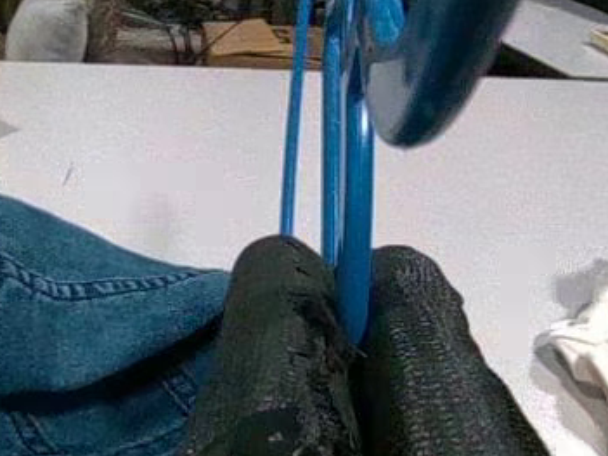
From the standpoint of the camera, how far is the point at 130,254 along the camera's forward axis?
0.259 metres

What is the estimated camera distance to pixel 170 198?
410 mm

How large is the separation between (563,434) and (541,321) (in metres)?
0.076

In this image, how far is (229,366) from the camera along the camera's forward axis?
6.8 cm

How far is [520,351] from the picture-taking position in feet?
1.085

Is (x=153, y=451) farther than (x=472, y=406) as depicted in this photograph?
Yes

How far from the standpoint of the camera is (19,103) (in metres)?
0.521

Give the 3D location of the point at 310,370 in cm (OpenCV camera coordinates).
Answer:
(0.1, 1.3, 6.6)

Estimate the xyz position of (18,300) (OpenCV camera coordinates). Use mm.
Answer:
(-91, 23, 218)

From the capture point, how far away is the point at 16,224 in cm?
23.0

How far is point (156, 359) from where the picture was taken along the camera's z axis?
25.1 centimetres

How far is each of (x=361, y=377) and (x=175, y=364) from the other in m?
0.189

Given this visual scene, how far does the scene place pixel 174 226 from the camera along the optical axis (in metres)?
0.383

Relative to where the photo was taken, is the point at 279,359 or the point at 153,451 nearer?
the point at 279,359

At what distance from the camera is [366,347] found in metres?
0.077

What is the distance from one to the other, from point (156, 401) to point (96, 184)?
0.208 metres

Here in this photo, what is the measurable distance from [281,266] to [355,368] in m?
0.015

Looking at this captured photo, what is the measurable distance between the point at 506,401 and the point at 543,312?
31.0 cm

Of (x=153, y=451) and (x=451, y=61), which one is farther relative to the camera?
(x=153, y=451)

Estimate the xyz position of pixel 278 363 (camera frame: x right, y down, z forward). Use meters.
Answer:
(-0.002, 0.013, 0.065)

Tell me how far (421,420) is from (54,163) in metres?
0.416
